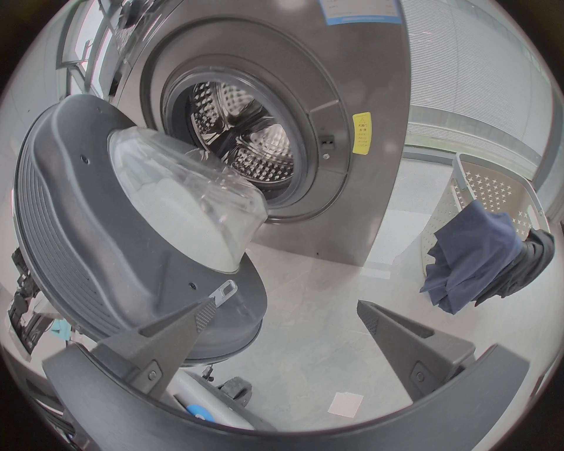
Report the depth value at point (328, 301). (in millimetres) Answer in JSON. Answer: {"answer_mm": 483}
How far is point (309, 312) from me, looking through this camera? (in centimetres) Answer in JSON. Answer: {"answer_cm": 48.0}
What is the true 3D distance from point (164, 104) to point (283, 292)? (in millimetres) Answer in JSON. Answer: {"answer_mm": 638}
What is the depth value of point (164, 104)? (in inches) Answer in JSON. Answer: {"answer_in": 7.4}
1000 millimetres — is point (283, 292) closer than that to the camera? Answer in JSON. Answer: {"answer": true}
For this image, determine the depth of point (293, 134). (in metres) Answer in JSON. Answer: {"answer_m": 0.191}
